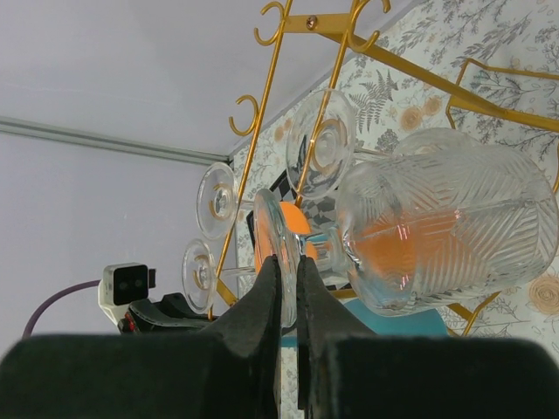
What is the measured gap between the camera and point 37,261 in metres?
0.864

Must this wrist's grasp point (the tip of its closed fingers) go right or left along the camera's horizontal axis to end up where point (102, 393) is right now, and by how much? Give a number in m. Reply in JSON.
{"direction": "left", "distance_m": 0.019}

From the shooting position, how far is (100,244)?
3.097 ft

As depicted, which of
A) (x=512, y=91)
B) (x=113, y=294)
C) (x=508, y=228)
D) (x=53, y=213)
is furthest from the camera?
(x=53, y=213)

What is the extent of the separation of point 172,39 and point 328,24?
503 mm

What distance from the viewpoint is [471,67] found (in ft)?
1.678

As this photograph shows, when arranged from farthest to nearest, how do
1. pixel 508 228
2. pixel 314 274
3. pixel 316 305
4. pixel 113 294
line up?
1. pixel 113 294
2. pixel 508 228
3. pixel 314 274
4. pixel 316 305

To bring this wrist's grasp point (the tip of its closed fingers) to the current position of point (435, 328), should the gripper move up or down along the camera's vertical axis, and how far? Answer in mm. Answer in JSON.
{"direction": "down", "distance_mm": 82}

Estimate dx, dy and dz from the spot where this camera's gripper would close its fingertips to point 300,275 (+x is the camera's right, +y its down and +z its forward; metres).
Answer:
(0.002, 0.001, -0.032)

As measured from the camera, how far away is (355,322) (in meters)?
0.081

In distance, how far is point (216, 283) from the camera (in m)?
0.347

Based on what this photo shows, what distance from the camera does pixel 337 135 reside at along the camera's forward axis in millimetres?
223

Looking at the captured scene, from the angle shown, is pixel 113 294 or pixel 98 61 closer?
pixel 113 294

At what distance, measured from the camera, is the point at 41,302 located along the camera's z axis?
846mm

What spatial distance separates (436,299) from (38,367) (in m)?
0.143

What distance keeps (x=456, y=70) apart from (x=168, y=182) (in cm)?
80.0

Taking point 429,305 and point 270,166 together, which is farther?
point 270,166

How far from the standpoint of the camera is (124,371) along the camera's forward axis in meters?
0.032

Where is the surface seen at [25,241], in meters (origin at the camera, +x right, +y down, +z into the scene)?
(-0.570, 0.072, 0.862)

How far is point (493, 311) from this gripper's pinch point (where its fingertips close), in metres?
0.418

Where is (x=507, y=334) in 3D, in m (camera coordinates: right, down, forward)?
(0.275, 0.151, 0.441)

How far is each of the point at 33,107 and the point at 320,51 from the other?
24.98 inches

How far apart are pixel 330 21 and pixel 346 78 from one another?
501 mm

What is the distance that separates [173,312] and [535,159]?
44.6 cm

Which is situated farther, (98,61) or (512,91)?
(98,61)

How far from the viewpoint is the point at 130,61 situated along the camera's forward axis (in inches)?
28.42

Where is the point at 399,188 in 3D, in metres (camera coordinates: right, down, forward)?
(0.047, -0.008, 0.145)
